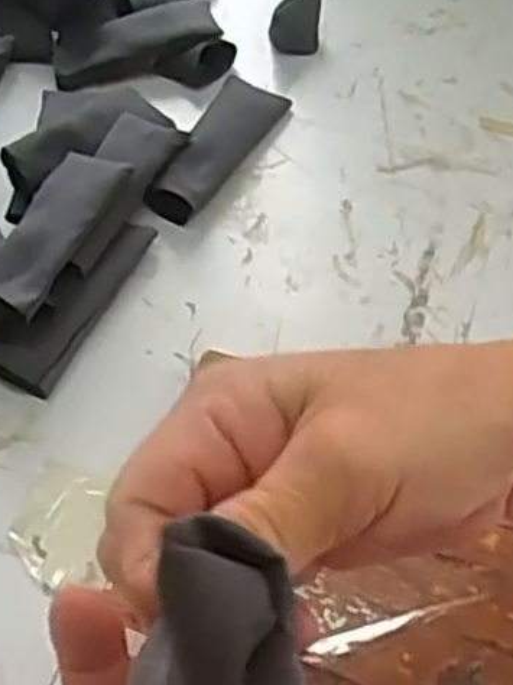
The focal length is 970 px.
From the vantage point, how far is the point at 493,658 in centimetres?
40.3

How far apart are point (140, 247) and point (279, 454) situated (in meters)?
0.29

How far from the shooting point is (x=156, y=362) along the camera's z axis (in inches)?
19.09

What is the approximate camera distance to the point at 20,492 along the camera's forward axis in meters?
0.45

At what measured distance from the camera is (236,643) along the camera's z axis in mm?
164

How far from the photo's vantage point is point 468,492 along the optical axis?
240 millimetres

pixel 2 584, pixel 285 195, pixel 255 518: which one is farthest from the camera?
pixel 285 195

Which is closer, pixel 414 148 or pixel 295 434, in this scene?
pixel 295 434

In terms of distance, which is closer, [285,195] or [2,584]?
[2,584]

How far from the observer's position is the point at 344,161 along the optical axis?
0.55 metres

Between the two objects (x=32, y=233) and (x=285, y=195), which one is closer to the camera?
(x=32, y=233)

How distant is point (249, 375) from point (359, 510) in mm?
41

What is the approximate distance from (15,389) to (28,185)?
0.364ft

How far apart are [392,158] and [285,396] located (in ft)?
1.12

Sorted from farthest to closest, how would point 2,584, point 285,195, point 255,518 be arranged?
point 285,195, point 2,584, point 255,518

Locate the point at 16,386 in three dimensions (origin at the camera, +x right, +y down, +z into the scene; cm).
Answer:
(-11.7, 2.1, 47.5)

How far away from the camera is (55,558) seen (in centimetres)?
43.6

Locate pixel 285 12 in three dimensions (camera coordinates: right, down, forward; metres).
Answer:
(0.019, -0.205, 0.582)

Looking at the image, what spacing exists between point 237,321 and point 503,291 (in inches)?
5.39

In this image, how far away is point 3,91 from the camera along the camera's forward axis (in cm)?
58.3

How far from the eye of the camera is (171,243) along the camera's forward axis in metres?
0.52

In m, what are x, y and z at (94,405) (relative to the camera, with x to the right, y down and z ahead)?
(-0.079, 0.030, 0.475)

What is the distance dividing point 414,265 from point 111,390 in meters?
0.17
